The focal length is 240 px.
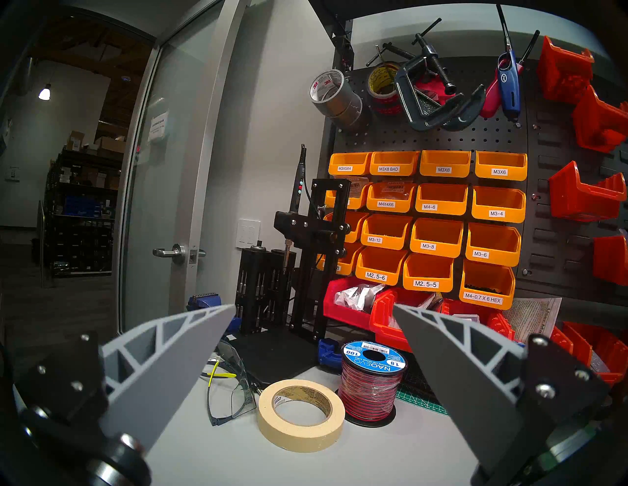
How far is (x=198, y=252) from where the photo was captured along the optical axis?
0.948 metres

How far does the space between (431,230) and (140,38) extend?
220.9cm

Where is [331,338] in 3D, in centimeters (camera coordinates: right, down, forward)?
(4.3, 22.0, 54.4)

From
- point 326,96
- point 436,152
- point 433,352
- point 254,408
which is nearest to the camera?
point 433,352

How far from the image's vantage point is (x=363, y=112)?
0.548 meters

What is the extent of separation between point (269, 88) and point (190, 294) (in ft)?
2.964

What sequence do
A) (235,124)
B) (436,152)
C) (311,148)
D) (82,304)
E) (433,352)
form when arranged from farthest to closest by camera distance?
(82,304), (235,124), (311,148), (436,152), (433,352)

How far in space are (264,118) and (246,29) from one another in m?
0.594

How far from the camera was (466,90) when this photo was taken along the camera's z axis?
1.544 feet

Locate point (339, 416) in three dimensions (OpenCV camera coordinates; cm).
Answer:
(3.3, 22.1, 28.3)

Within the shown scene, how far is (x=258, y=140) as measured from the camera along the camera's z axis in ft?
3.044

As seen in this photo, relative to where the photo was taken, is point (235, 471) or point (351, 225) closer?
point (235, 471)

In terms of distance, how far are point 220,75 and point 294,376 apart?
109.3 centimetres

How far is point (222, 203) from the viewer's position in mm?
1024

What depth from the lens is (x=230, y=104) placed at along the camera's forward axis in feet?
3.378

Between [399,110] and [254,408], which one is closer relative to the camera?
[254,408]

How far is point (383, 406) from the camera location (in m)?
0.307

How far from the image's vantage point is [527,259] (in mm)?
413

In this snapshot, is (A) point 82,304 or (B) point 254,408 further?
(A) point 82,304

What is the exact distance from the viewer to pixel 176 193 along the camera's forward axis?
105.6 centimetres

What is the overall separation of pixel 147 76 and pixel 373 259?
190.5 cm

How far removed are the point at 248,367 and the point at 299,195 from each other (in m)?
0.309

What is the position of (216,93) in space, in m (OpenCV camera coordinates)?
(-0.390, -0.611, 0.886)
